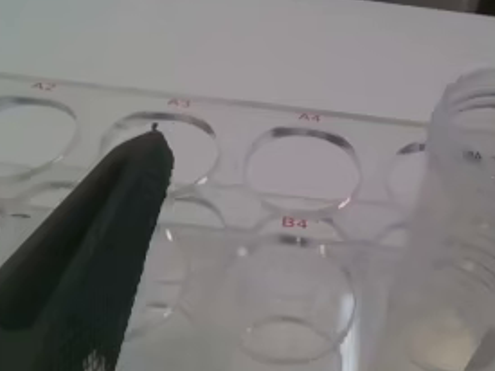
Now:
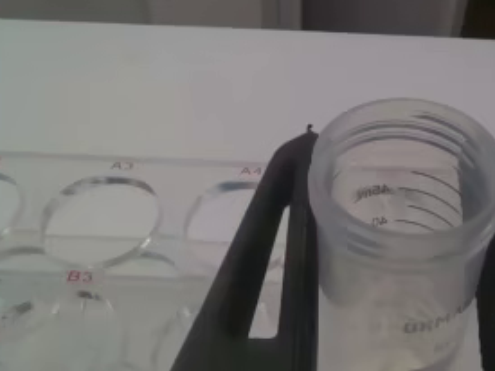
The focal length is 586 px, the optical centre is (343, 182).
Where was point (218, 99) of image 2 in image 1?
[267, 49]
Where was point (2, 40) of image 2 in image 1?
out of view
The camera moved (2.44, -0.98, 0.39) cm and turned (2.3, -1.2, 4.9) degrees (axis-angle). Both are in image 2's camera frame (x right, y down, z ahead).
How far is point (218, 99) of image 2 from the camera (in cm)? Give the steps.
Match in image 1: (267, 49)
Lens distortion: small
Without the rotation = (267, 49) rotated by (-2.3, 1.2, -4.9) degrees = (270, 80)
Shift in x = 270 - 218 = 52 px
Pixels from centre = 270 - 343 = -73 px
Depth = (focal length * move right - pixels from centre * move ahead) / shift = (586 * 2.44 - (-73) * 0.39) / 52 = (1429.84 - (-28.47)) / 52 = 1458.31 / 52 = 28.0 cm
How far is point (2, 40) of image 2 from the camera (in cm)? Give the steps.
Match in image 1: out of view, so can't triangulate
Depth by eye: about 29.7 cm
